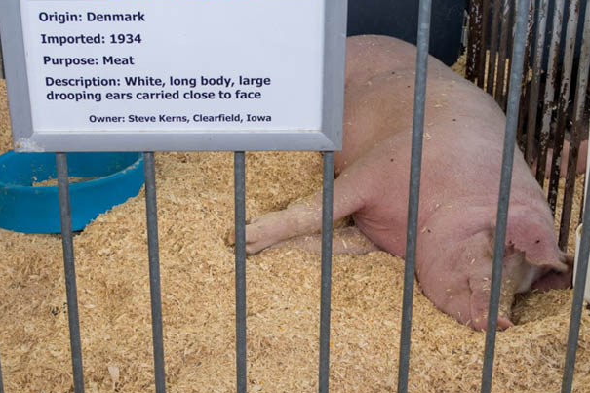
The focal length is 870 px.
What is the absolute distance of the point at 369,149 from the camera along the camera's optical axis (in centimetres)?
430

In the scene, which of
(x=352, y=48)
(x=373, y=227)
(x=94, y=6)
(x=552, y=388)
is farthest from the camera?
(x=352, y=48)

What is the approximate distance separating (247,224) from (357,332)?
0.92m

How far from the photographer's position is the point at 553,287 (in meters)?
3.53

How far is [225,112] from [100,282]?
1.63 meters

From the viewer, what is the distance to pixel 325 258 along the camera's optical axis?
1.97 metres

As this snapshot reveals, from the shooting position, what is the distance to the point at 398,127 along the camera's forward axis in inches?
167

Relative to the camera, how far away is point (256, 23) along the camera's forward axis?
1.78 meters

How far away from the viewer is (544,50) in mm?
4788

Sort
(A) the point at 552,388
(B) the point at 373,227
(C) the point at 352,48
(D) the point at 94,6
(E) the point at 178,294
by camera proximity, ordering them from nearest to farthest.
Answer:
(D) the point at 94,6, (A) the point at 552,388, (E) the point at 178,294, (B) the point at 373,227, (C) the point at 352,48

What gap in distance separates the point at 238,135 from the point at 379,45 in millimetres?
3173

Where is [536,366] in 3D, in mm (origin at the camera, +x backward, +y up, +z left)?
(-2803, -539, -765)

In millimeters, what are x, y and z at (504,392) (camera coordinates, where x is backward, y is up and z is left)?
(-2668, -594, -633)

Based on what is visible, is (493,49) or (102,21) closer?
(102,21)

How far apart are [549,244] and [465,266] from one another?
340 mm

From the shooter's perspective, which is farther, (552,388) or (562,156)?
(562,156)

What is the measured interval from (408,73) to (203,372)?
2.39 m

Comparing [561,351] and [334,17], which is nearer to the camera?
[334,17]

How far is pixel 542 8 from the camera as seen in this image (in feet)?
12.3

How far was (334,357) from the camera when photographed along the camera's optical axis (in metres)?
2.85

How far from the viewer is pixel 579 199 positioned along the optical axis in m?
4.21

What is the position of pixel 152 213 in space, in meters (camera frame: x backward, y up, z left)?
(-1.92, -0.04, 0.31)

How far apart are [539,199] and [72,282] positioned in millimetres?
2242
